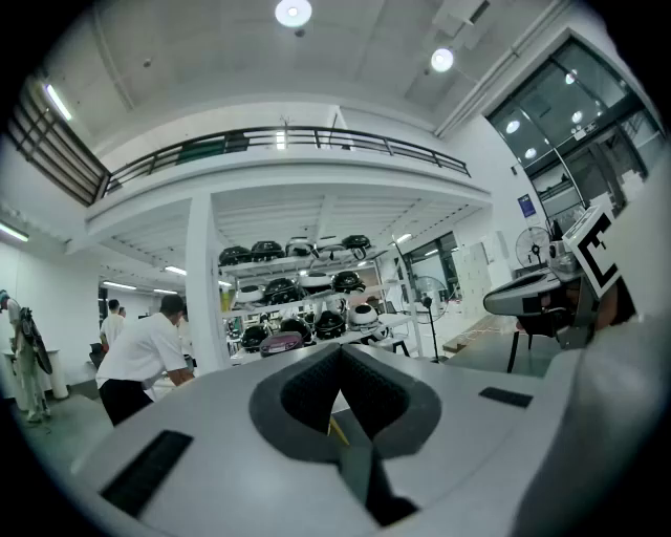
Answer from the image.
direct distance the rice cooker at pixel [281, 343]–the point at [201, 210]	1.47 metres.
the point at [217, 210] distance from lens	1.45 metres.
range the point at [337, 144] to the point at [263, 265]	2.05 metres.
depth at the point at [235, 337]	3.52 metres.
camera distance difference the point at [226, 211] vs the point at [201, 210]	0.78 metres.
